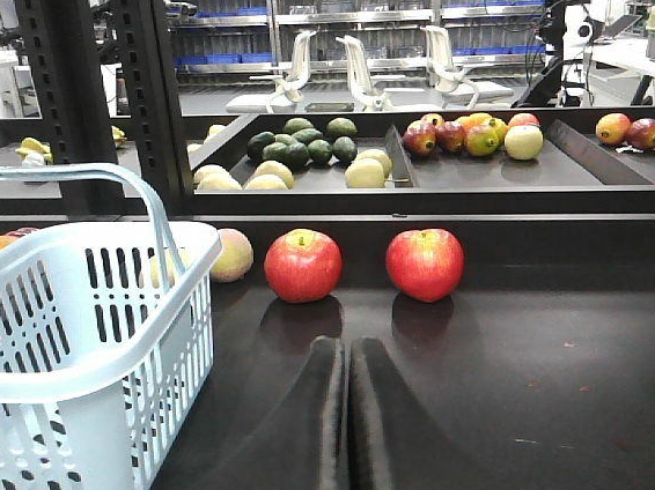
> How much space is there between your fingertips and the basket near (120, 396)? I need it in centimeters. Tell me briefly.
Measured at the fingertips, my distance to the basket near (120, 396) is 31.0 centimetres.
